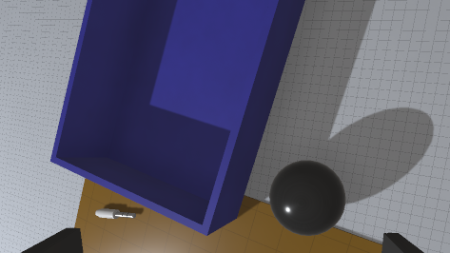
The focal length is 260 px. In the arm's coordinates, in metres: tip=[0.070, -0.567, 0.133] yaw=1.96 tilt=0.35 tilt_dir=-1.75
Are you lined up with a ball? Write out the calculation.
Ball: at (307, 198)
Spot straight below the gripper: (291, 197)
Error right in the picture ≈ 0.013 m
Error up in the picture ≈ 0.000 m
Picture right, in the arm's axes = (cos(yaw), sin(yaw)) = (cos(1.96), sin(1.96)) = (-0.379, 0.925)
Picture up, in the arm's axes = (-sin(yaw), cos(yaw)) = (-0.925, -0.379)
Move = error right * picture right + error up * picture up = 0.013 * (-0.379, 0.925) + 0.000 * (-0.925, -0.379) = (-0.005, 0.012) m
Goal = tip + move = (0.070, -0.567) + (-0.005, 0.012) = (0.065, -0.555) m
Distance to move = sqrt((-0.005)^2 + 0.012^2) = 0.013 m
Lined up (within 0.02 m)? 0.013 < 0.02, so yes
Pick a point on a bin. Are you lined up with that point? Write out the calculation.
Bin: at (183, 65)
Spot straight below the gripper: (291, 197)
Error right in the picture ≈ -0.142 m
Error up in the picture ≈ 0.141 m
Picture right, in the arm's axes = (cos(yaw), sin(yaw)) = (cos(1.96), sin(1.96)) = (-0.379, 0.925)
Picture up, in the arm's axes = (-sin(yaw), cos(yaw)) = (-0.925, -0.379)
Move = error right * picture right + error up * picture up = -0.142 * (-0.379, 0.925) + 0.141 * (-0.925, -0.379) = (-0.077, -0.185) m
Goal = tip + move = (0.070, -0.567) + (-0.077, -0.185) = (-0.007, -0.752) m
Distance to move = sqrt((-0.077)^2 + (-0.185)^2) = 0.200 m
Lined up (within 0.02 m)? 0.200 >= 0.02, so no
